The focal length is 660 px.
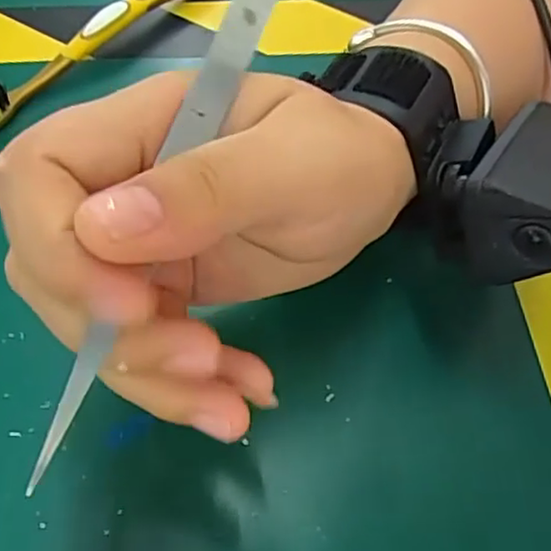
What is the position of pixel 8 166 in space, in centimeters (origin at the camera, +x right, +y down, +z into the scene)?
(-5.3, -2.2, 12.8)

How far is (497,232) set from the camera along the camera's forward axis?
0.190m

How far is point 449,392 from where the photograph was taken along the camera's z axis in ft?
0.867

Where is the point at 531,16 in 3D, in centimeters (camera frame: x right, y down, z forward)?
(9.1, -9.3, 24.7)

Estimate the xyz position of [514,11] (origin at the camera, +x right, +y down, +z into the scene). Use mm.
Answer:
(86, -96, 249)

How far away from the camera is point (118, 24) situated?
29.3 centimetres

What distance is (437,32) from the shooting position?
0.752 feet

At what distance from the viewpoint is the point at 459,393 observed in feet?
0.865

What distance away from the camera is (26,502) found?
0.201 meters

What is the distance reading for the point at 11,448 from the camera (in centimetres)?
20.8

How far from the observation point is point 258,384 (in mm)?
168

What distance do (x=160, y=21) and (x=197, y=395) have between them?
235 millimetres

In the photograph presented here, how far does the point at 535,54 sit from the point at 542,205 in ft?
0.299

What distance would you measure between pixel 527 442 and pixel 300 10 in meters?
0.225

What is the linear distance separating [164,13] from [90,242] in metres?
0.236

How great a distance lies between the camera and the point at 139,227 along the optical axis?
4.89 inches
